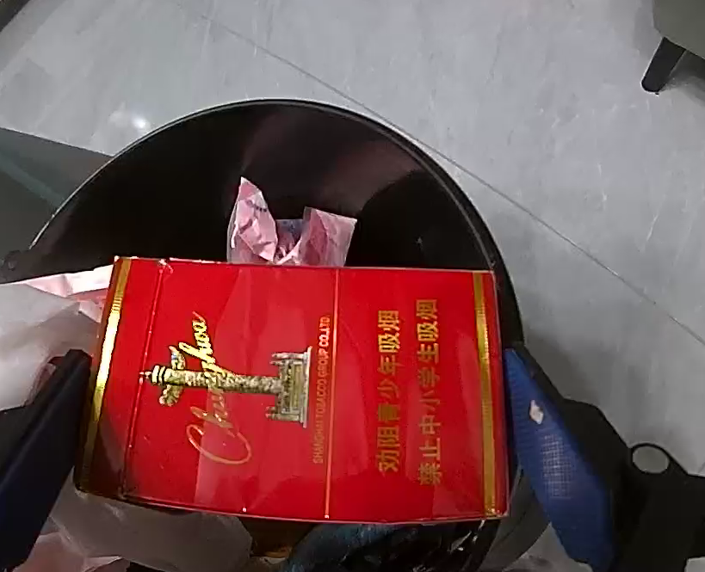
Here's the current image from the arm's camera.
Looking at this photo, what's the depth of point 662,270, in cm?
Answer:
Roughly 50.3 centimeters from the viewpoint.
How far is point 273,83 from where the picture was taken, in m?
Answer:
Depth: 0.786 meters.
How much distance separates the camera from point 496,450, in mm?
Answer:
That's 101 millimeters.
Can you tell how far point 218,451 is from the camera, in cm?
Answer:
Close to 9.8 centimeters.
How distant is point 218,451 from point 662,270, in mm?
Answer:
Straight line: 544 millimeters.
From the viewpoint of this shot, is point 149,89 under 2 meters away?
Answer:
Yes
